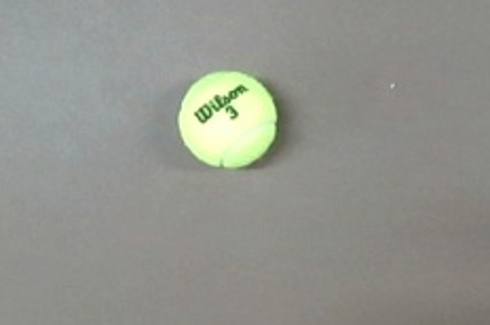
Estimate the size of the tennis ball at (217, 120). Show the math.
Actual size ≈ 6.7 cm
Edge pixels: (178, 120), (275, 120)
Size in the image = 275 - 178 = 97 px
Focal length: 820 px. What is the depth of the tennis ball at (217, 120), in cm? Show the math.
Distance = focal length × actual size / size in the image = 820 × 6.7 / 97 = 56.6 cm
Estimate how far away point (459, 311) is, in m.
0.626
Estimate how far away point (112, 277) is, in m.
0.629
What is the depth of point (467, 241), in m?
0.622
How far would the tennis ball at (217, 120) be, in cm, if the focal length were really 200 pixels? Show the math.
Distance = focal length × actual size / size in the image = 200 × 6.7 / 97 = 13.8 cm
